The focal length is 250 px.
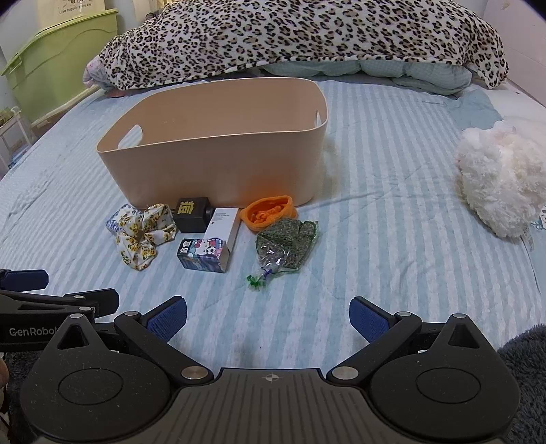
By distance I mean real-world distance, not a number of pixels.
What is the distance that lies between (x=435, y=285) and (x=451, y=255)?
0.169ft

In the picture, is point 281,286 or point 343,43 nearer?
point 281,286

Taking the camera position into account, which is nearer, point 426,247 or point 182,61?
point 426,247

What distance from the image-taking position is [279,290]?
0.249 m

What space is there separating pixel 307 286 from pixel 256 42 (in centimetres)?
69.9

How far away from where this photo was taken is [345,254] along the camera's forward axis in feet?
0.876

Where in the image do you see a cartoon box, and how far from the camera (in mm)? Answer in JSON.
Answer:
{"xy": [203, 256], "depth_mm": 251}

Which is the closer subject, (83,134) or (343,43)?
(343,43)

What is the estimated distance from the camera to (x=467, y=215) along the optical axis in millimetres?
281

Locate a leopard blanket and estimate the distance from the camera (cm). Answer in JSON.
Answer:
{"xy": [300, 38], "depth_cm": 54.1}

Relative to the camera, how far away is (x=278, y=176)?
274mm

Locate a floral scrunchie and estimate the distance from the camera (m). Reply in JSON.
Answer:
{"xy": [143, 236], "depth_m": 0.282}

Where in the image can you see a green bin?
(58, 68)

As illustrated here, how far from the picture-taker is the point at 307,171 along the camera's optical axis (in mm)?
275

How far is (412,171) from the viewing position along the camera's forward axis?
1.131 ft

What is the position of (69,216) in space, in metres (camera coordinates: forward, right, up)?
(0.350, -0.362, 0.043)

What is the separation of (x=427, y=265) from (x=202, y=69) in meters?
0.805

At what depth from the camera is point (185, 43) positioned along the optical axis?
23.75 inches

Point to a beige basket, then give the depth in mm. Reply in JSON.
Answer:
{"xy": [218, 164], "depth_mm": 259}

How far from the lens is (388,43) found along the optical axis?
49.4 cm

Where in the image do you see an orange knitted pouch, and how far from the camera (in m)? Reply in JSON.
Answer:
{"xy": [270, 213], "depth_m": 0.296}

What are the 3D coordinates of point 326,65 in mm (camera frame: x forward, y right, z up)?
(621, 164, 522)

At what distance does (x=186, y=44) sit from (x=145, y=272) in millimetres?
747
